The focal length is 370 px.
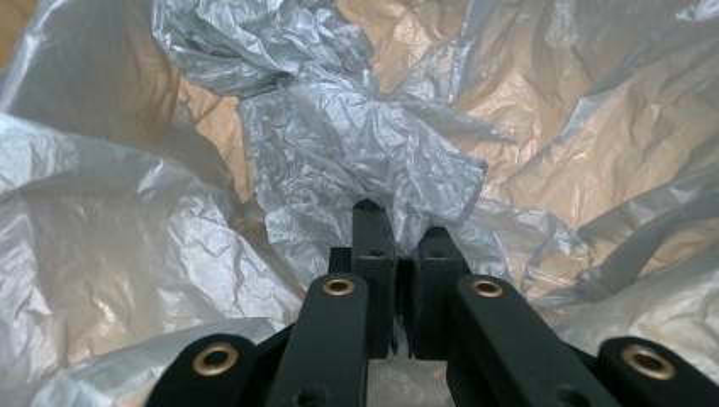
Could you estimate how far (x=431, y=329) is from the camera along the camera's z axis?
0.085 metres

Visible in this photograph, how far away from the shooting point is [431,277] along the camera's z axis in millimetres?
84
